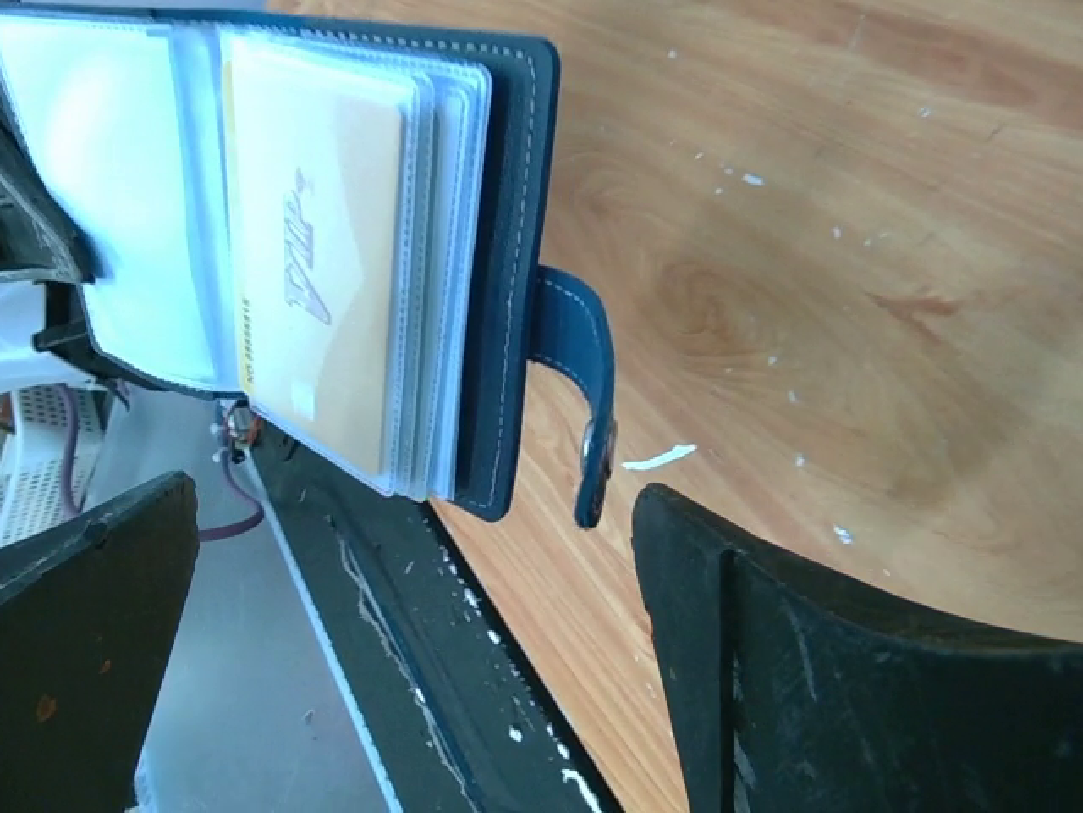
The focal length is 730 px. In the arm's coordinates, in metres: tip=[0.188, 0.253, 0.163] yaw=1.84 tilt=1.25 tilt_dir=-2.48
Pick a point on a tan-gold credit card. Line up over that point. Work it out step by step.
Tan-gold credit card: at (313, 110)
Where the gripper would land: (489, 494)
Offset right in the picture ≈ 0.005 m (measured parallel to the ground, though from here the point appears left of the landing spot)
Offset up in the picture ≈ 0.073 m
Picture right, in the arm's axes = (cos(yaw), sin(yaw)) = (cos(1.84), sin(1.84)) = (-0.266, 0.964)
Picture up, in the arm's axes = (-sin(yaw), cos(yaw)) = (-0.964, -0.266)
Move = offset right × picture right + offset up × picture up = 0.005 × (-0.266, 0.964) + 0.073 × (-0.964, -0.266) = (-0.072, -0.015) m
Target = tip + move = (0.188, 0.253) + (-0.072, -0.015) = (0.116, 0.238) m
Distance to move = √((-0.072)² + (-0.015)²) = 0.074 m
Lined up already (within 0.02 m)? 0.074 ≥ 0.02, so no
